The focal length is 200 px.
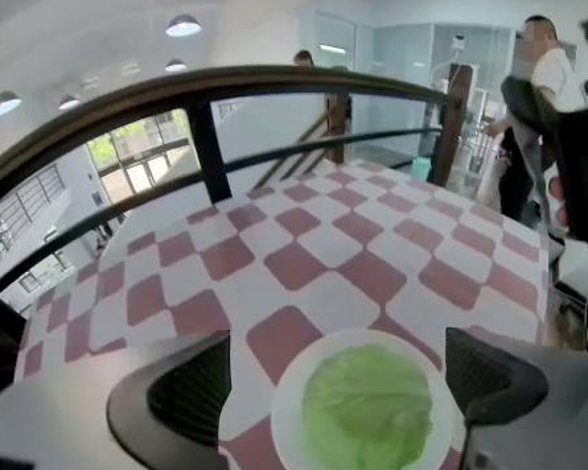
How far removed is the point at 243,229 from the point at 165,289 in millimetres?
161

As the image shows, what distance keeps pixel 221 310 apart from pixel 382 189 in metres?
0.421

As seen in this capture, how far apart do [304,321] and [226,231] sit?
0.746 feet

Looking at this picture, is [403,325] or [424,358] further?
[403,325]

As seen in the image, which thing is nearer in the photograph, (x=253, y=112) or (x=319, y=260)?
(x=319, y=260)

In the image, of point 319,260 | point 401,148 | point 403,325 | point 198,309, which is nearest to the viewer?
point 403,325

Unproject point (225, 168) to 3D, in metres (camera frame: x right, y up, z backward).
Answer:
(-0.182, 0.171, -0.514)

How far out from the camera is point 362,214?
0.366 m

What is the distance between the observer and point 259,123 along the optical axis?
1889mm

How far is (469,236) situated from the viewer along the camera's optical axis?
0.900 ft

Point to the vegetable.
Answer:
[369,409]

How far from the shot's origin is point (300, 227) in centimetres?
35.2

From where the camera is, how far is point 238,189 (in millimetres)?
2035

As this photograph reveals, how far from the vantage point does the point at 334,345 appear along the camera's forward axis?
0.177 m

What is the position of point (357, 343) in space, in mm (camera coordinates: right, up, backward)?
(57, -107, -171)

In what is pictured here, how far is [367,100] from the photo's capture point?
141.50 inches

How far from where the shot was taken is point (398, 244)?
287 mm

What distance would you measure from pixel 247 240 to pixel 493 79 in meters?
3.746
